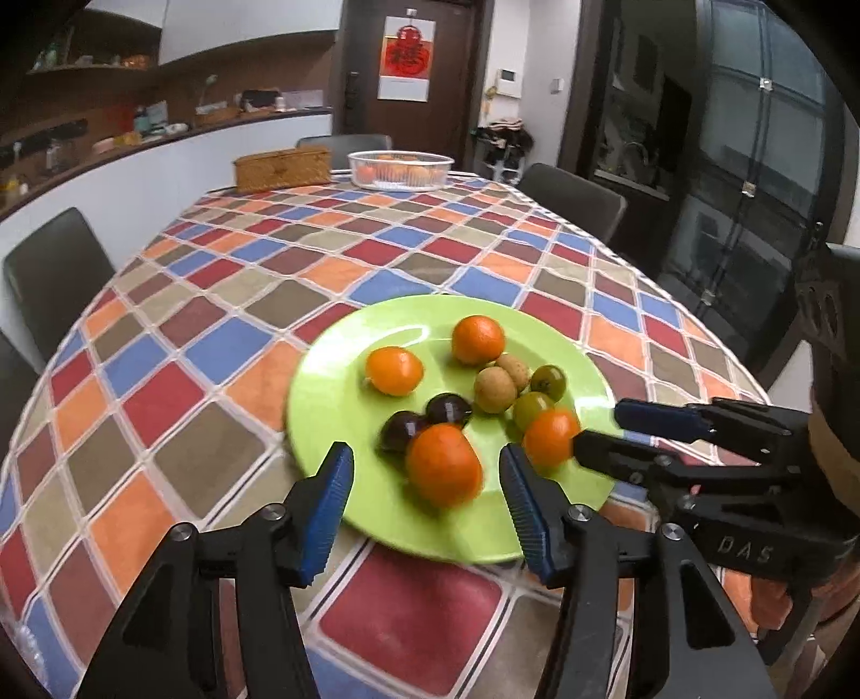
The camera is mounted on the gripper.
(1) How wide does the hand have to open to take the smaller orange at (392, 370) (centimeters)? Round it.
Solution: About 4 centimetres across.
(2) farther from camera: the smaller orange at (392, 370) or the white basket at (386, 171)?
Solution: The white basket, it's more distant.
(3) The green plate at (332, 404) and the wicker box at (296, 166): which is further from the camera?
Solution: Looks like the wicker box.
